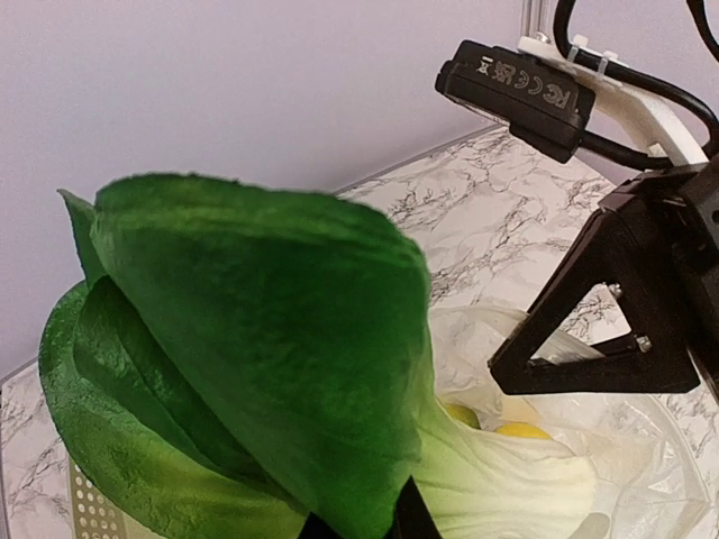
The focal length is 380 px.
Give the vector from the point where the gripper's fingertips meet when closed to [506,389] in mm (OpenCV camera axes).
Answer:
(57, -7, 53)

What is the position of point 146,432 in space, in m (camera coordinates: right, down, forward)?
(-0.063, 0.045, 0.090)

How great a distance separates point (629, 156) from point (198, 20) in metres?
0.448

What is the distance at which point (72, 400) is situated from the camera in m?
0.089

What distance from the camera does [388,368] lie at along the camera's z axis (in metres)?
0.072

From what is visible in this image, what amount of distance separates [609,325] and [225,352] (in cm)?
47.0

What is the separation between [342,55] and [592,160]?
479mm

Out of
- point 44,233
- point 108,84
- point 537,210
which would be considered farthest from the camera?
point 537,210

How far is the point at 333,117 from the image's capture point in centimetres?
52.6

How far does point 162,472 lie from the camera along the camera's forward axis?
8.9 centimetres

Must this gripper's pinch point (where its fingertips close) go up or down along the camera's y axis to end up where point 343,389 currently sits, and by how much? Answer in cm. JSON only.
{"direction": "up", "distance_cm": 3.2}

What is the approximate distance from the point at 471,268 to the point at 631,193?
1.275 ft

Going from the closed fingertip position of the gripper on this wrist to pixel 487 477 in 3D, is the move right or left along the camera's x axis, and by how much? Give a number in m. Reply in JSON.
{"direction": "right", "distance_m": 0.041}

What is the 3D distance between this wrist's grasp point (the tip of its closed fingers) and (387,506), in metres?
0.024

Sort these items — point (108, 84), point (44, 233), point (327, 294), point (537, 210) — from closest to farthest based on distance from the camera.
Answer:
point (327, 294), point (108, 84), point (44, 233), point (537, 210)

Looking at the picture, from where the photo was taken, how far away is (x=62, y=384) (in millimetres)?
89

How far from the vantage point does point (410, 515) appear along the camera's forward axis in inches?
2.55

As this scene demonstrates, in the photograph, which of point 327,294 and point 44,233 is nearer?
point 327,294

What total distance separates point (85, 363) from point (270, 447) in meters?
0.067

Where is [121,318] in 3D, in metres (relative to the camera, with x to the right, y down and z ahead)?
(-0.067, 0.011, 0.088)

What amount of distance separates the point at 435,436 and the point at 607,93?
118mm

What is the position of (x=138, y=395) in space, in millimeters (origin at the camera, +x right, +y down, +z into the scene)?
(-63, 33, 89)

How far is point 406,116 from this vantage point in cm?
59.0

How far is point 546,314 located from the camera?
0.124m

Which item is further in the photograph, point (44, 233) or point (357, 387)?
point (44, 233)

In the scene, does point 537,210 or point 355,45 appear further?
point 537,210

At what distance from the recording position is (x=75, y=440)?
87 millimetres
